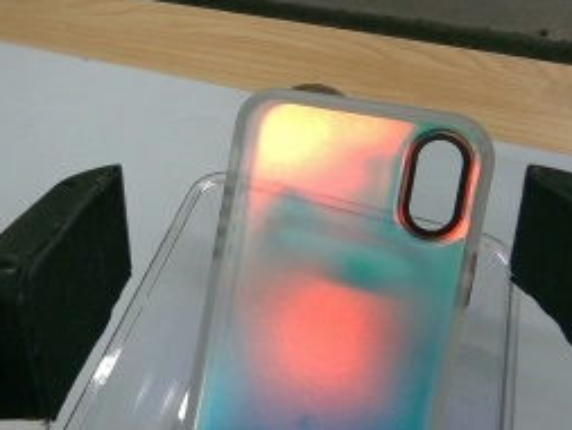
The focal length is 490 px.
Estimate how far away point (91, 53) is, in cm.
35.5
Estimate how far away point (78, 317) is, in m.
0.08
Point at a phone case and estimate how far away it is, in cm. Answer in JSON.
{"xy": [340, 286], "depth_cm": 14.2}
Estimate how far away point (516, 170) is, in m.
0.24
